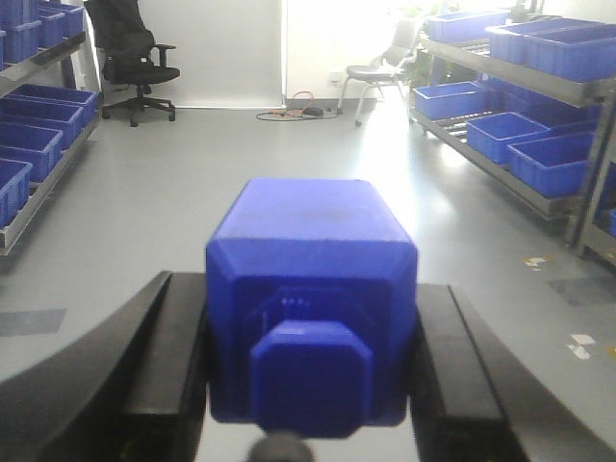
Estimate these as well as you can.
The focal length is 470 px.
[request] Which is nearer in depth, the surface at (277, 118) or the surface at (500, 268)?
[reply] surface at (500, 268)
[request] I'd like to know the distance between the surface at (119, 289) and the surface at (47, 403). I need it in cm. Just the number.
[reply] 195
[request] How far does the camera sit from the surface at (78, 105) (cm)? Just the number.
[reply] 286
[request] Is the surface at (96, 220) at less than 180cm from the camera?
[reply] no
[request] So is the surface at (295, 228) further from the camera than 5cm, would you say?
[reply] yes
[request] Does the gap between the lens and the surface at (47, 403) exceed 3.3cm?
[reply] yes
